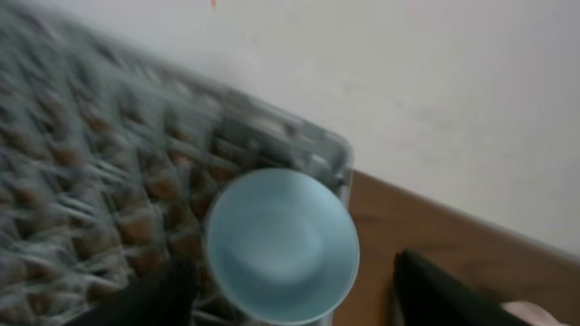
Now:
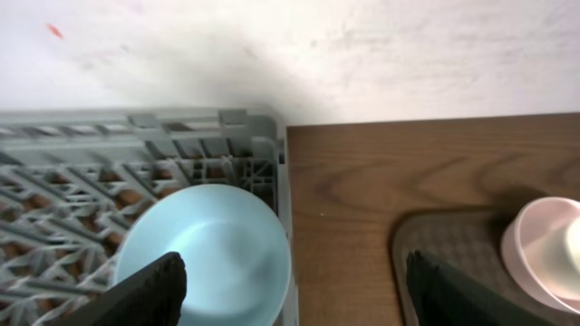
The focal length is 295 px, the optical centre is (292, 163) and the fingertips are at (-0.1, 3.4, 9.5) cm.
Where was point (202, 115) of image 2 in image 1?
[290, 119]
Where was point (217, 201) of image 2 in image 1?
[300, 192]
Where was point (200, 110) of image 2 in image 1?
[289, 113]
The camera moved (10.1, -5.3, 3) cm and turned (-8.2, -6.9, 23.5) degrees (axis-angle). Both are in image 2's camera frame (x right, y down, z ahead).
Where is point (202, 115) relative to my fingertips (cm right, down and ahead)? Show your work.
Same point in image 1: (290, 119)
Lens distortion: small
Without the rotation = (290, 119) rotated by (8.2, 6.9, -23.5) degrees = (298, 73)
Shift in x = 298 − 202 = 96 px
Pixels from centre = 298 − 292 = 6 px
Depth = (focal length × move right − pixels from centre × move ahead) ÷ shift = (295 × 10.1 − 6 × 3) ÷ 96 = (2979.5 − 18) ÷ 96 = 2961.5 ÷ 96 = 30.8 cm
Right of the camera = (x − centre x) × depth ÷ focal length = (202 − 292) × 30.8 ÷ 295 = -9.4 cm
Down from the camera = (y − centre y) × depth ÷ focal length = (115 − 163) × 30.8 ÷ 295 = -5.0 cm
From the fingertips = (right, down, depth) − fingertips = (-9.4, -5.0, 30.8) − (-0.1, 3.4, 9.5) = (-9.3, -8.4, 21.3) cm
Between the fingers? no
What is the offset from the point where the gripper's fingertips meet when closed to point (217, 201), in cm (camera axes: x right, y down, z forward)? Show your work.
Same point in image 1: (300, 192)
Lens distortion: small
Without the rotation = (300, 192) rotated by (8.2, 6.9, -23.5) degrees = (337, 138)
Shift in x = 337 − 217 = 120 px
Pixels from centre = 337 − 292 = 45 px
Depth = (focal length × move right − pixels from centre × move ahead) ÷ shift = (295 × 10.1 − 45 × 3) ÷ 120 = (2979.5 − 135) ÷ 120 = 2844.5 ÷ 120 = 23.7 cm
Right of the camera = (x − centre x) × depth ÷ focal length = (217 − 292) × 23.7 ÷ 295 = -6.0 cm
Down from the camera = (y − centre y) × depth ÷ focal length = (201 − 163) × 23.7 ÷ 295 = 3.1 cm
From the fingertips = (right, down, depth) − fingertips = (-6.0, 3.1, 23.7) − (-0.1, 3.4, 9.5) = (-5.9, -0.3, 14.2) cm
Between the fingers? no
